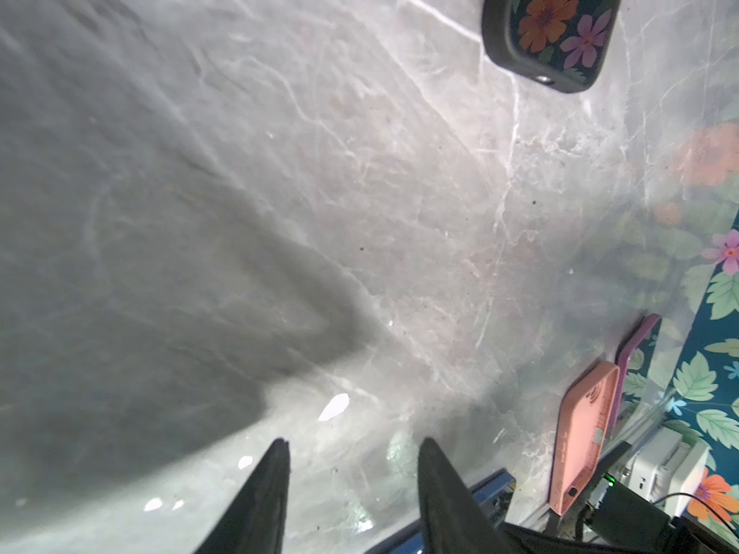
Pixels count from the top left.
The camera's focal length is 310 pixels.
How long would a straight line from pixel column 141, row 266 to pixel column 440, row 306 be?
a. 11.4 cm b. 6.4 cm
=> a. 11.4 cm
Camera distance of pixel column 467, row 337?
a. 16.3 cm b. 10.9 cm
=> a. 16.3 cm
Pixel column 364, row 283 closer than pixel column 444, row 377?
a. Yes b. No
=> a. Yes
